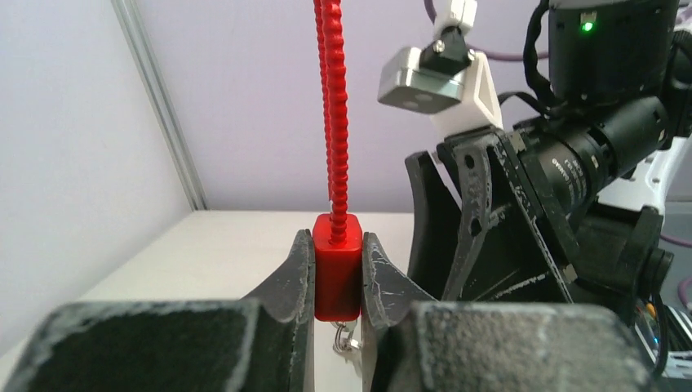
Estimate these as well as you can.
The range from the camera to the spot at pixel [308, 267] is 4.0 inches.
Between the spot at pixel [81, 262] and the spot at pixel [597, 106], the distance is 30.3 inches.
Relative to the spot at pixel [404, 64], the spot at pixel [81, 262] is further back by 17.0 inches.
